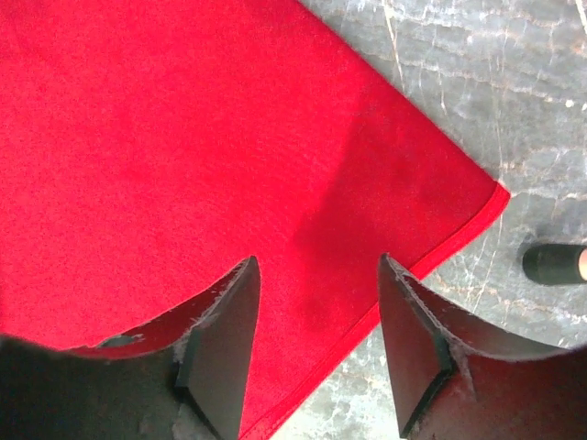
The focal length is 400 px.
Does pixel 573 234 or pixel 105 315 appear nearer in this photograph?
pixel 573 234

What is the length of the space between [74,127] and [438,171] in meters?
0.163

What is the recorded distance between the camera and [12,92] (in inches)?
7.03

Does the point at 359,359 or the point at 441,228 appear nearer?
the point at 441,228

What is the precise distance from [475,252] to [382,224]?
1.91 inches

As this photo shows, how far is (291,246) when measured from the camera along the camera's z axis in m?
0.189

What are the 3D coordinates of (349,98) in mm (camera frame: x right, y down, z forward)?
(25, -52, 170)

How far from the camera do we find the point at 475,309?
193 mm

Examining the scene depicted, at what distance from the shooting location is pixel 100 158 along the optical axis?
184mm

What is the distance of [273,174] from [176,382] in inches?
4.85

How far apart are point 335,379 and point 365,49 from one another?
163 mm

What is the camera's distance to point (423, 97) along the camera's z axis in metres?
0.170

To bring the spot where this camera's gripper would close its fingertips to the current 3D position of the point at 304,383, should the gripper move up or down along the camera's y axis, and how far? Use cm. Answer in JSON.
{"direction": "down", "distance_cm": 6.9}

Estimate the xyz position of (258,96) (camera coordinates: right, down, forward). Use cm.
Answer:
(-1.5, -5.3, 17.2)

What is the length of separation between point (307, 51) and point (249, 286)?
10.2 cm

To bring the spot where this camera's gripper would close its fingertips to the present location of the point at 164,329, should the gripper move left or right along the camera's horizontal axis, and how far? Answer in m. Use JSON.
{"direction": "left", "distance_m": 0.036}

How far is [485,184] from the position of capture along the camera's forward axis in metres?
0.174

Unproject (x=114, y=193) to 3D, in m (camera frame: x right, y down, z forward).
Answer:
(-0.082, -0.012, 0.188)

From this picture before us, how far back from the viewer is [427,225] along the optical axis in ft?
0.594

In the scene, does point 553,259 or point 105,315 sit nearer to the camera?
point 553,259

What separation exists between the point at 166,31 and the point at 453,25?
12.0cm

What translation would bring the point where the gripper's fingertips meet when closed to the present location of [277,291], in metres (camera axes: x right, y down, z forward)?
(-0.017, 0.018, 0.047)

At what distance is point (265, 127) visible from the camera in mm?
176

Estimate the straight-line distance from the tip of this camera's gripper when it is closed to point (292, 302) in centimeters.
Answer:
5.4

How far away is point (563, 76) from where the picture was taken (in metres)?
0.163
